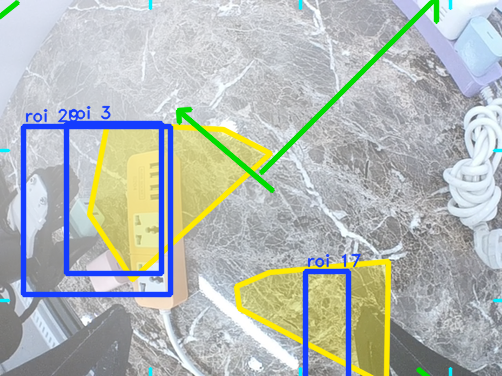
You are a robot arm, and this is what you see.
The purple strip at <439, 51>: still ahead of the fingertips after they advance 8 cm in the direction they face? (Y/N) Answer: Y
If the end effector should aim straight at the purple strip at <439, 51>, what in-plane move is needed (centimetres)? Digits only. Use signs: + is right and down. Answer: [+20.8, -13.0]
